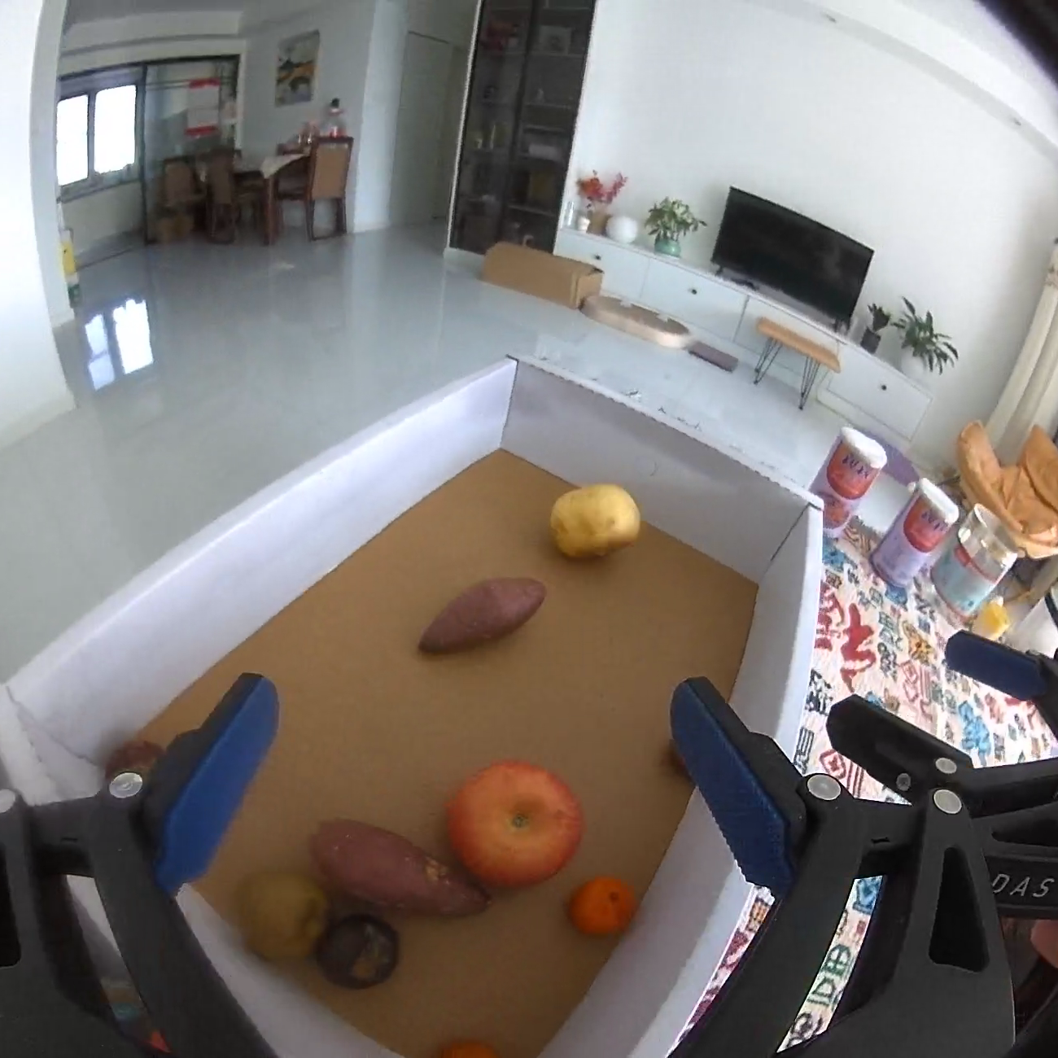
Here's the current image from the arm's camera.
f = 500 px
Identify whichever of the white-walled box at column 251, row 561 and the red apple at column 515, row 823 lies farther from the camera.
The white-walled box.
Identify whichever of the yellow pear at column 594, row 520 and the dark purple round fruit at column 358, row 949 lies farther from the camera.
The yellow pear.
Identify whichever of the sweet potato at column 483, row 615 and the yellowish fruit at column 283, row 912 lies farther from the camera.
The sweet potato.
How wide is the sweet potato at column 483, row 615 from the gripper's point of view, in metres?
0.038 metres.
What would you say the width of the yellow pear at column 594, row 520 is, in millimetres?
72 millimetres.
